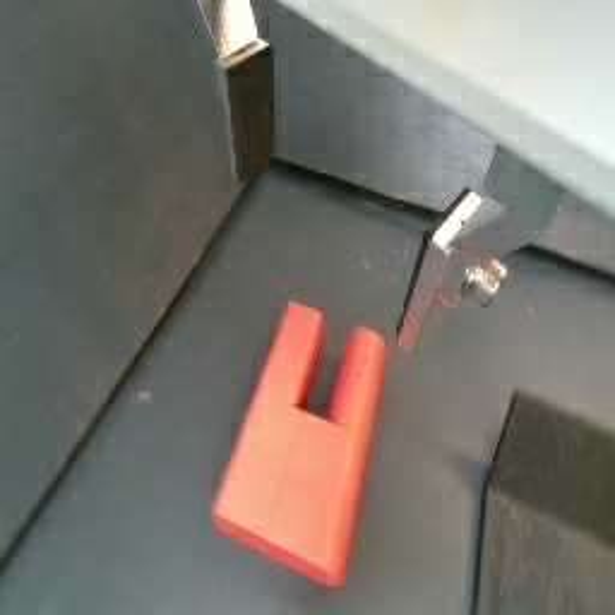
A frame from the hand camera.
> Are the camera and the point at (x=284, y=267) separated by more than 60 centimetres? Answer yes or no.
no
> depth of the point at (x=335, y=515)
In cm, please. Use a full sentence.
From the lens, the point at (x=335, y=515) is about 17.0 centimetres away.
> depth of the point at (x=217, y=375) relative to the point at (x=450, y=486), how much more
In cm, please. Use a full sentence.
Taking the point at (x=450, y=486) as the reference, the point at (x=217, y=375) is farther away by 3.2 centimetres.
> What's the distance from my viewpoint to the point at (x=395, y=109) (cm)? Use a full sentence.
From the viewpoint of this photo, the point at (x=395, y=109) is 29.2 centimetres away.
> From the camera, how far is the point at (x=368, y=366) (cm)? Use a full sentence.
Seen from the camera, the point at (x=368, y=366) lies at a depth of 20.7 centimetres.
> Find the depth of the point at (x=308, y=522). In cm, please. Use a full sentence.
The point at (x=308, y=522) lies at roughly 16.8 centimetres from the camera.
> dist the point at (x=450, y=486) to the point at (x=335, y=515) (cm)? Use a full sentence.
distance from the point at (x=450, y=486) to the point at (x=335, y=515) is roughly 7.1 centimetres
